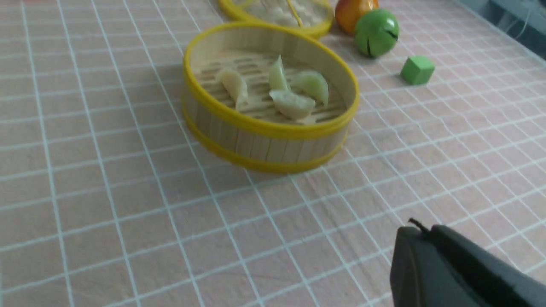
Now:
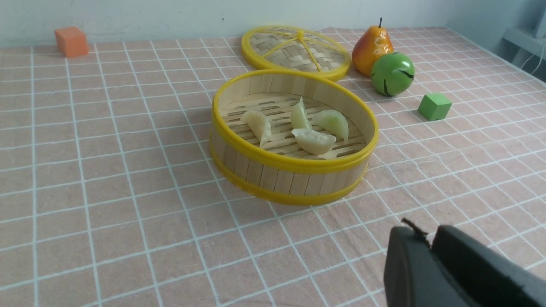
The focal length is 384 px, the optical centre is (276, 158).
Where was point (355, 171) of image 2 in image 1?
[334, 138]
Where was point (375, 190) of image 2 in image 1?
[353, 158]
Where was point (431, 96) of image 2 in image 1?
[414, 59]
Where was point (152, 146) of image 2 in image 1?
[119, 104]
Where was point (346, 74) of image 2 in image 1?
[328, 31]
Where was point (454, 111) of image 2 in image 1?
[437, 76]
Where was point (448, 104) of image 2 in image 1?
[431, 68]
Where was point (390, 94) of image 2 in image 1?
[373, 56]
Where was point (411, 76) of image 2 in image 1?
[395, 37]
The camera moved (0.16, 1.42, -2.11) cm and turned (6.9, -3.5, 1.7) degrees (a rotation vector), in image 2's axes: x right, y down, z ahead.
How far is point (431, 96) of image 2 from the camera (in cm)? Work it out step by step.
In image 1: (414, 59)
Lens distortion: small
Corrected for the turn = (414, 59) rotated by (-6.9, 3.5, -1.7) degrees = (435, 101)
Shift in y = 101 − 96 = 5 px, too small to triangulate
Depth ≈ 67.3 cm
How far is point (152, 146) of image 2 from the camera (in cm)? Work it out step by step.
In image 1: (119, 104)
Lens distortion: small
Corrected for the turn = (119, 104) rotated by (-6.9, 3.5, -1.7) degrees = (146, 155)
Shift in y = 155 − 146 = 9 px, too small to triangulate
Depth ≈ 50.5 cm
